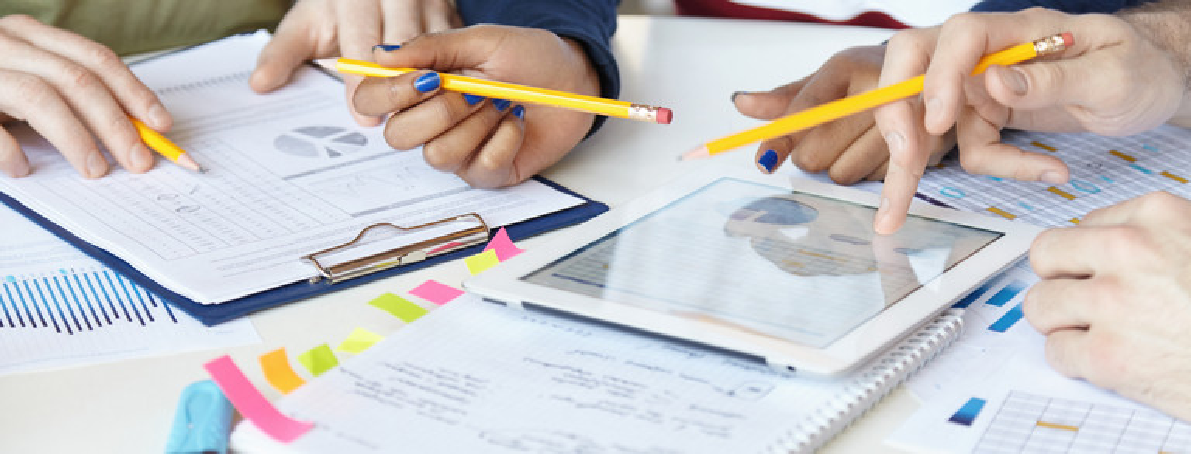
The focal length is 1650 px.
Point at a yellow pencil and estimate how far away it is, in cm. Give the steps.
Pixel: (872, 98)
Edge pixels: (683, 157), (1070, 36)
Size in the image = √((1070 − 683)² + (157 − 36)²) = 405 px
Actual size ≈ 19.7 cm
Distance from the camera = focal length × actual size ÷ size in the image = 1650 × 19.7 ÷ 405 = 80.3 cm
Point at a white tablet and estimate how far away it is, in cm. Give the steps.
Pixel: (762, 270)
Edge pixels: (464, 284), (1027, 247)
Size in the image = √((1027 − 464)² + (284 − 247)²) = 564 px
Actual size ≈ 26.6 cm
Distance from the camera = focal length × actual size ÷ size in the image = 1650 × 26.6 ÷ 564 = 77.8 cm
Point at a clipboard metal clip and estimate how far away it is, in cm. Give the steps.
Pixel: (397, 247)
Edge pixels: (315, 265), (487, 225)
Size in the image = √((487 − 315)² + (265 − 225)²) = 177 px
Actual size ≈ 9.0 cm
Distance from the camera = focal length × actual size ÷ size in the image = 1650 × 9.0 ÷ 177 = 83.9 cm
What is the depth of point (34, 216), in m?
0.89
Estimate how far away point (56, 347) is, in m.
0.75
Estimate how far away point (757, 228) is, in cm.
82.1
